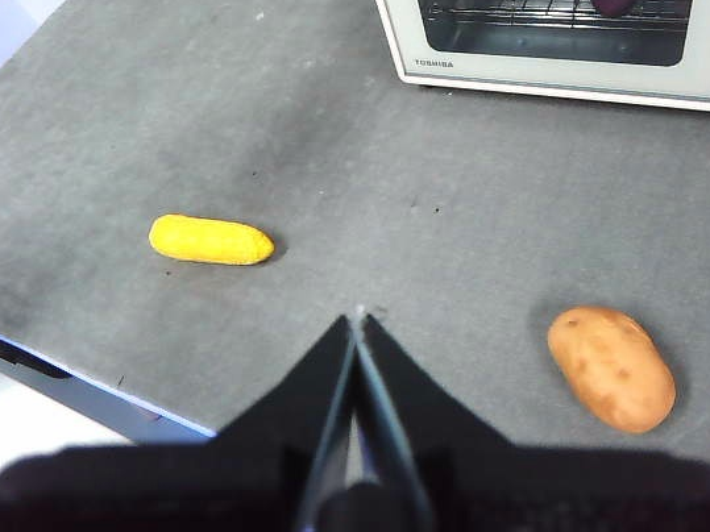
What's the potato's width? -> The span of the potato from edge to edge is 61 millimetres.
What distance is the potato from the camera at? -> The potato appears at a camera distance of 382 millimetres.
